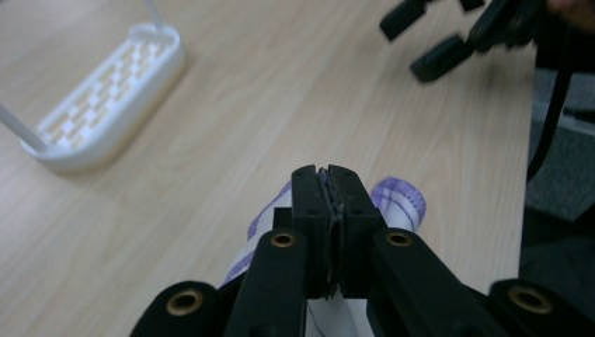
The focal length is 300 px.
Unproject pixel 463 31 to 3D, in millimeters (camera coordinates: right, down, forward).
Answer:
(185, -150, 333)

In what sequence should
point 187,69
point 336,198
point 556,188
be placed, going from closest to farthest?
point 336,198
point 187,69
point 556,188

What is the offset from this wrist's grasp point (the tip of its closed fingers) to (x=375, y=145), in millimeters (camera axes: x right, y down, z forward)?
(54, -25, 135)

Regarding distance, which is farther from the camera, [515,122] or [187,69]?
[187,69]

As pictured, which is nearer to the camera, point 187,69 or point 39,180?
point 39,180

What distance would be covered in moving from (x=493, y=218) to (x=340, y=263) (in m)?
0.184

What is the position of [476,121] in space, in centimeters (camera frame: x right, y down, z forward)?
(15.7, -4.0, 26.3)

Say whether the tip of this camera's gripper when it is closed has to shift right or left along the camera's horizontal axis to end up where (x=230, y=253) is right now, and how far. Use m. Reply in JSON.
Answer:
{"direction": "left", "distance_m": 0.053}

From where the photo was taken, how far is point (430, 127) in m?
0.259

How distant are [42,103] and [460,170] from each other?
364 millimetres

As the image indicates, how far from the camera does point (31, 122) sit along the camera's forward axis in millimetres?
260

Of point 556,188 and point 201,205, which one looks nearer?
point 201,205

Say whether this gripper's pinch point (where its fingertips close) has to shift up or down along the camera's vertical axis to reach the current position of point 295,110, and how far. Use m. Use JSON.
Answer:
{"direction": "up", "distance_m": 0.057}

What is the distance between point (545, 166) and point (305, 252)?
1.208m

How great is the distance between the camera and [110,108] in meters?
0.254

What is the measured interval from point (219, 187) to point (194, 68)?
0.143m

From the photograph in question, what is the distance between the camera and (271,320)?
0.161 ft

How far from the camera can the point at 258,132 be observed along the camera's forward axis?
254 mm

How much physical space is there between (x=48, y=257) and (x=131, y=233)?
5.2 centimetres

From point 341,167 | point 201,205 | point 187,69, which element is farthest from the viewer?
point 187,69

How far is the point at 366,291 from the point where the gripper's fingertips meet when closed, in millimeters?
43

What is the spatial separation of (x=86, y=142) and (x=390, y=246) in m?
0.232

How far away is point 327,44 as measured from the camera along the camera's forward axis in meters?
0.323

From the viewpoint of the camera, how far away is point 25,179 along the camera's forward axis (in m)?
0.229

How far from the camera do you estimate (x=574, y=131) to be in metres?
1.046

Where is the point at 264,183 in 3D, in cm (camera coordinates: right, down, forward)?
(-2.3, 1.2, 22.7)

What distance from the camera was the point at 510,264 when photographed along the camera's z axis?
195 mm
